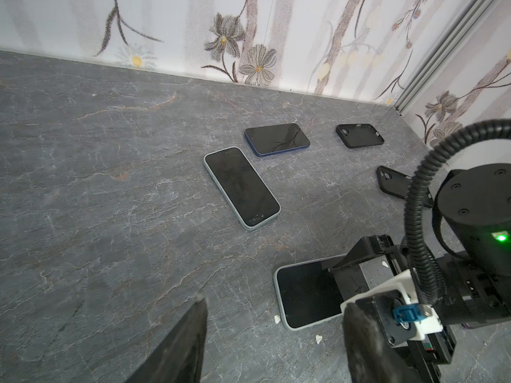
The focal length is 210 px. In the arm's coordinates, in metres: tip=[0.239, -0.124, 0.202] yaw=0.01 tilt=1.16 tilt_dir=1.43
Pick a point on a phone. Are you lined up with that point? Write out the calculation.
Phone: pixel (307, 291)
Where the gripper would land if lowered vertically: (217, 348)
Offset right in the image ≈ 0.113 m
Offset up in the image ≈ 0.063 m
Image right, in the arm's axes = (cos(yaw), sin(yaw)) = (cos(0.01), sin(0.01)) = (1.000, 0.010)
Image up, in the arm's axes = (-sin(yaw), cos(yaw)) = (-0.010, 1.000)
Move = offset right × image right + offset up × image up = 0.113 × (1.000, 0.010) + 0.063 × (-0.010, 1.000) = (0.112, 0.064) m
New position = tip + move = (0.239, -0.124) + (0.112, 0.064) = (0.351, -0.060) m
Distance to move = √(0.112² + 0.064²) = 0.129 m
Lined up (within 0.02 m)? 0.129 ≥ 0.02, so no
